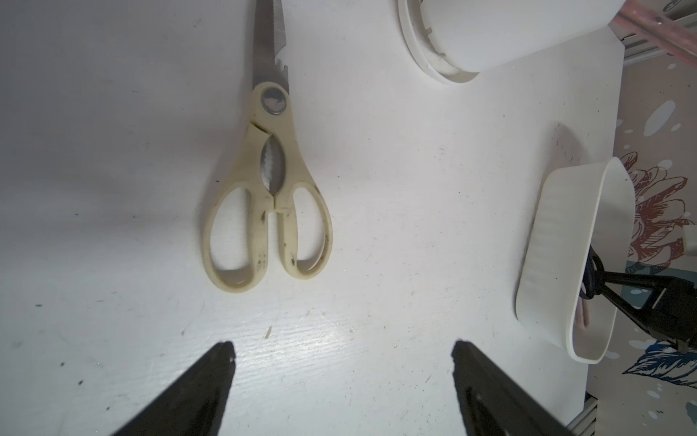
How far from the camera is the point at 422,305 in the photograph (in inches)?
9.66

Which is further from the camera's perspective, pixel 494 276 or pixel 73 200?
pixel 494 276

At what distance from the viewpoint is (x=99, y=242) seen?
125mm

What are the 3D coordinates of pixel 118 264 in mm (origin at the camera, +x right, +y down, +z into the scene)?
(-119, 25, 129)

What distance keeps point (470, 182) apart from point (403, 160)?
0.331 feet

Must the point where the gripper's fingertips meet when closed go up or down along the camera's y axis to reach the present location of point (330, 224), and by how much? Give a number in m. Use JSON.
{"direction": "up", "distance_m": 0.043}

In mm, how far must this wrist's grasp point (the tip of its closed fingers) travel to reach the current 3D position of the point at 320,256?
94

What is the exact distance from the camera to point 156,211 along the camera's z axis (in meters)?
0.135

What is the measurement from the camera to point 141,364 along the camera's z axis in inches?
5.37

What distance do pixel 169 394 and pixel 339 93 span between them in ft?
0.600

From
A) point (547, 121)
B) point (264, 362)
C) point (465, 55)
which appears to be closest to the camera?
point (264, 362)

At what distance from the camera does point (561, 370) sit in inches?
17.41

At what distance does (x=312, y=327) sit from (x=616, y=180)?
1.491 feet

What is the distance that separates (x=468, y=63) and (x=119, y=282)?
0.916ft

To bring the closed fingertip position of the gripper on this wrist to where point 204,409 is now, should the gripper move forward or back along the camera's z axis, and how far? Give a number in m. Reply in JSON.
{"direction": "back", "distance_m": 0.017}

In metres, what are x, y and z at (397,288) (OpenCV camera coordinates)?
(0.049, 0.065, 0.227)

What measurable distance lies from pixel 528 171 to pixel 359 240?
281mm

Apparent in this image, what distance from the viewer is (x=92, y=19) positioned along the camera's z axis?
118 millimetres

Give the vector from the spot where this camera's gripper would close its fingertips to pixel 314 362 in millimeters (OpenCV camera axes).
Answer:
(-24, 58, 95)

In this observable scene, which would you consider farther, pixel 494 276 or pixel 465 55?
pixel 494 276

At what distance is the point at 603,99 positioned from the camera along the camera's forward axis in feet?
1.485

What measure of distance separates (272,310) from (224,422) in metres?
0.072

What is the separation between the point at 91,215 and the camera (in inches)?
4.82

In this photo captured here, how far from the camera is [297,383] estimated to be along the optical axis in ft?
0.605

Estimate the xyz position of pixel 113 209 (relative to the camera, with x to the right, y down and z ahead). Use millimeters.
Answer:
(-120, -2, 126)

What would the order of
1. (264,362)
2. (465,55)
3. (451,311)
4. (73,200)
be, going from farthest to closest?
(451,311) → (465,55) → (264,362) → (73,200)

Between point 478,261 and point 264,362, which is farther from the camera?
point 478,261
